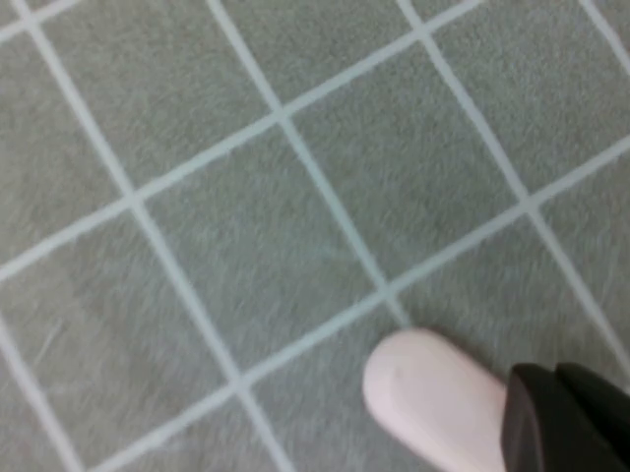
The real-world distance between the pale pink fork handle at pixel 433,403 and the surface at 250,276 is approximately 5.3 centimetres.
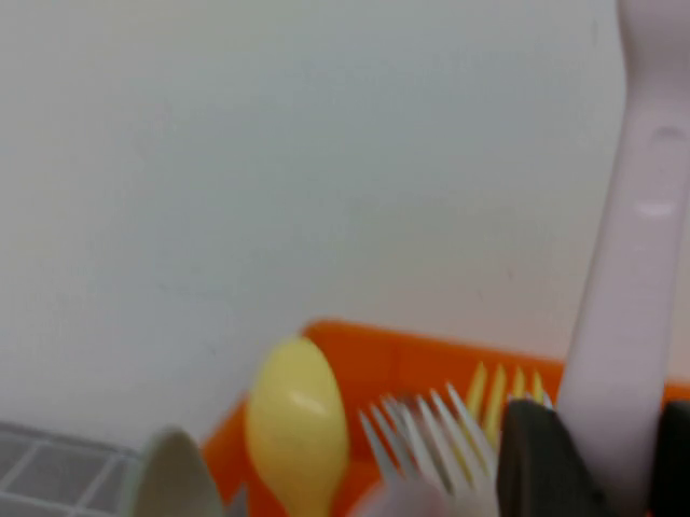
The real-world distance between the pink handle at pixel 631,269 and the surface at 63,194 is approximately 29.8 centimetres.
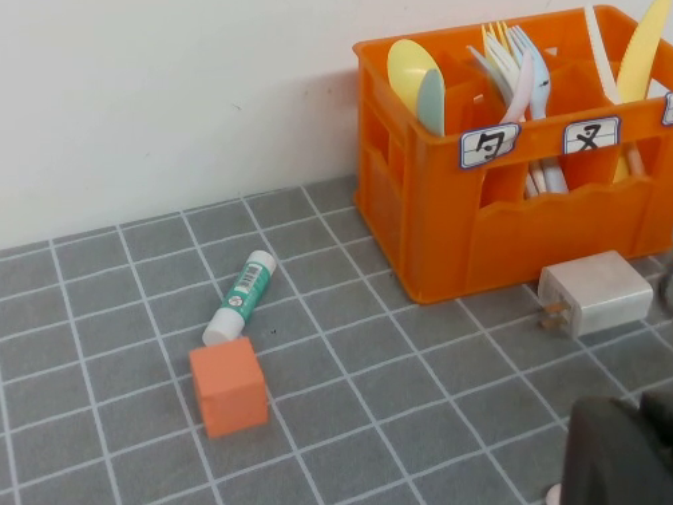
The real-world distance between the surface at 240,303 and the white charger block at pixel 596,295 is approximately 22.9 centimetres.
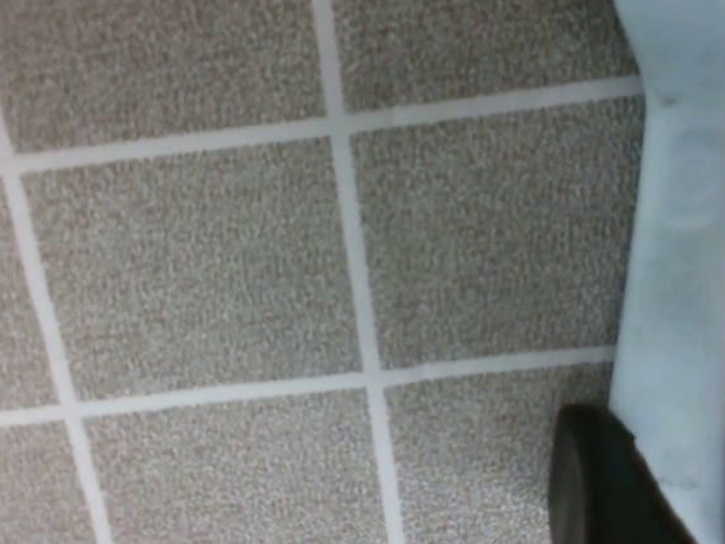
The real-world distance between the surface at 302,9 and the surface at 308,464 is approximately 7.2 centimetres.
